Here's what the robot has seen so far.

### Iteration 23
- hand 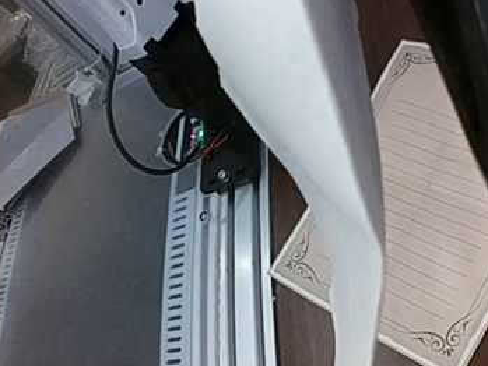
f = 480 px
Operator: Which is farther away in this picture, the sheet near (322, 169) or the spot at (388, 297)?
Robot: spot at (388, 297)
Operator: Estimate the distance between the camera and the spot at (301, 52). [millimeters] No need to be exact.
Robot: 61
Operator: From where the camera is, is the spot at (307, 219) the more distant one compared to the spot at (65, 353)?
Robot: No

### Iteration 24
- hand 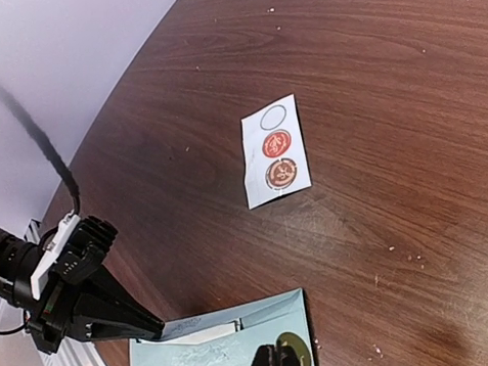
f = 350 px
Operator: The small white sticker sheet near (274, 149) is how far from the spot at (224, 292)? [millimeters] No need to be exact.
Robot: 145
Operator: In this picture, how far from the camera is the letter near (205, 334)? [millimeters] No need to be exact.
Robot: 301
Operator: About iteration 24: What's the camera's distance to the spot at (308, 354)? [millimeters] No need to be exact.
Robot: 238
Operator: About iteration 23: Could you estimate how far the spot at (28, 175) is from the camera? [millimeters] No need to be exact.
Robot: 737
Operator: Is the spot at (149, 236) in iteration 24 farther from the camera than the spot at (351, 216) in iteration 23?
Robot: Yes
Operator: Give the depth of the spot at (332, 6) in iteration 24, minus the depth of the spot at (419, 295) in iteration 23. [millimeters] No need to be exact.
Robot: 58
